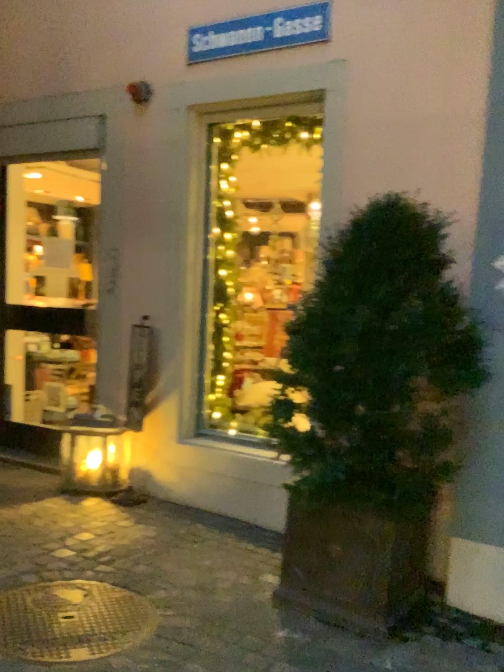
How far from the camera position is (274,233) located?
4.40 metres

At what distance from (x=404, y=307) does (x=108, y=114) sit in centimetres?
271

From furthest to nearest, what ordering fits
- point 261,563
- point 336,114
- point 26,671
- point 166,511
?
point 166,511 → point 336,114 → point 261,563 → point 26,671

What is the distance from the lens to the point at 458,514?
3297 millimetres

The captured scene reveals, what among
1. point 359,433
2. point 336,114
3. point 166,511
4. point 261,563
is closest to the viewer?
point 359,433

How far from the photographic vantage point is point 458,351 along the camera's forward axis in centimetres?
296

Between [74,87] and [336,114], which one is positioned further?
[74,87]

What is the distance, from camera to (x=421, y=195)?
11.8 feet

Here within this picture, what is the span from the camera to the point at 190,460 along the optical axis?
4.52 metres

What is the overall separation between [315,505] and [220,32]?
111 inches

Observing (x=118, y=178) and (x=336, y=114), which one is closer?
(x=336, y=114)

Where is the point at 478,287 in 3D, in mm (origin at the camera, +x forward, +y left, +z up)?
(3309, -1043, 223)

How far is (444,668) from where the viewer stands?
108 inches

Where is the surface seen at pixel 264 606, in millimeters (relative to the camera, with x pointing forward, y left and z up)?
(3095, -54, -1169)

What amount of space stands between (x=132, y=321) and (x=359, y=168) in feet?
5.79

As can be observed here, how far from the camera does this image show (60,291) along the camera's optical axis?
15.9ft

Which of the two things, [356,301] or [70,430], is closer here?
[356,301]

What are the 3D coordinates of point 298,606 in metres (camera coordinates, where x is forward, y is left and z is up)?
(3.10, -0.20, -1.17)

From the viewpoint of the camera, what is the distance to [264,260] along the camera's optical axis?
4432mm

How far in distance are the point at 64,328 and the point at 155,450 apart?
3.36ft

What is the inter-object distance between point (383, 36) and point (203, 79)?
3.71 feet

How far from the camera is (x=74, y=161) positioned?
15.7 feet

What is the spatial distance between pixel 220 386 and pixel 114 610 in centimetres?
190
